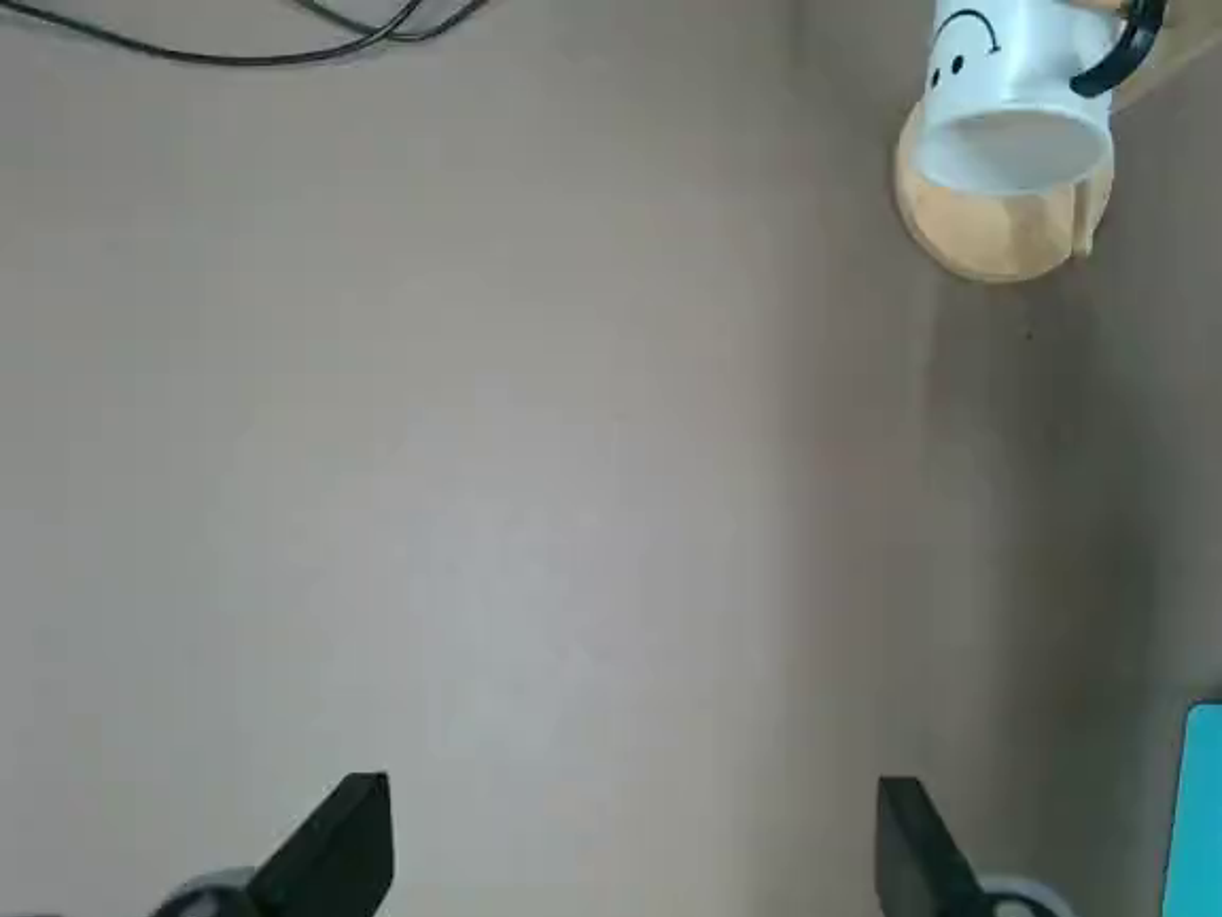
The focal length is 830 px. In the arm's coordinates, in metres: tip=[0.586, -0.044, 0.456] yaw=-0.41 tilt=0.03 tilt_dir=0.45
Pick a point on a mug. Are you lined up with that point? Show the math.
Mug: at (1025, 73)
Going straight down, the gripper lands at: (669, 525)
Error right in the picture ≈ 0.163 m
Error up in the picture ≈ 0.229 m
Picture right, in the arm's axes = (cos(yaw), sin(yaw)) = (cos(-0.41), sin(-0.41)) = (0.917, -0.399)
Picture up, in the arm's axes = (-sin(yaw), cos(yaw)) = (0.399, 0.917)
Move = error right × picture right + error up × picture up = 0.163 × (0.917, -0.399) + 0.229 × (0.399, 0.917) = (0.241, 0.145) m
Goal = tip + move = (0.586, -0.044) + (0.241, 0.145) = (0.827, 0.101) m
Length of the move = √(0.241² + 0.145²) = 0.281 m
Lined up (within 0.02 m)? 0.281 ≥ 0.02, so no
